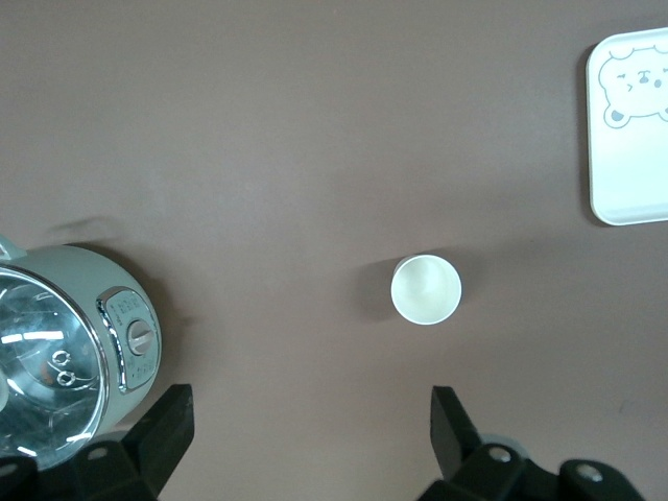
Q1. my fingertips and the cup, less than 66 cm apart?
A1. yes

